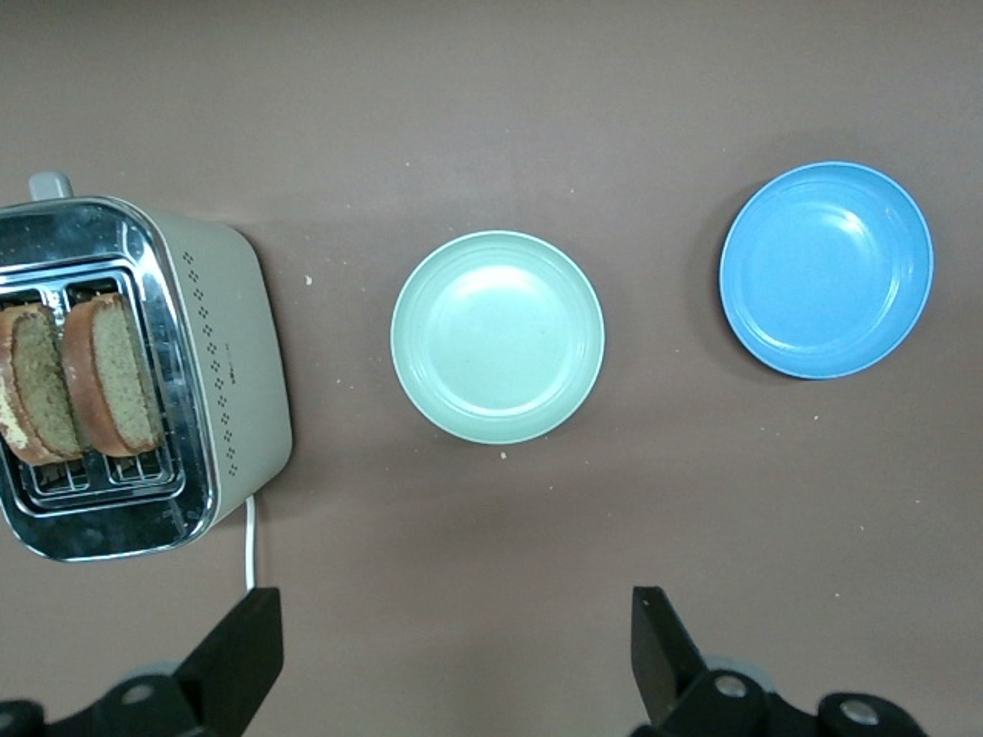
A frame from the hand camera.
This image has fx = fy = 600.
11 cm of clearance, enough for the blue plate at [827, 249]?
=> No
